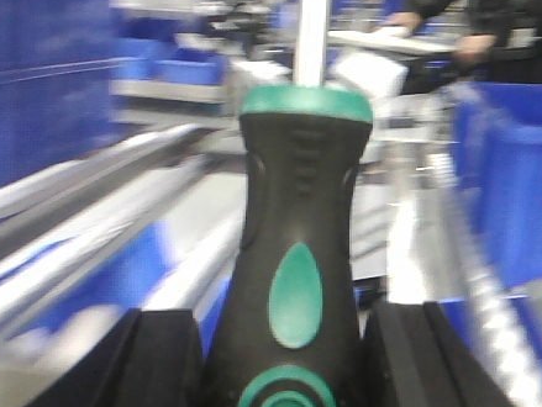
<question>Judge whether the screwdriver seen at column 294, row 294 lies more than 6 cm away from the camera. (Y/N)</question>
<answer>Y</answer>
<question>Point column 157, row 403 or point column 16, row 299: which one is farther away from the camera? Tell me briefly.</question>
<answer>Point column 16, row 299 is further away.</answer>
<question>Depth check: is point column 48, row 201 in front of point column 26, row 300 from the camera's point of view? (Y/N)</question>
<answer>N</answer>
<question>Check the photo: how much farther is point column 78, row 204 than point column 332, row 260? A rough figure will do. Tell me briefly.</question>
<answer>Close to 63 cm.</answer>
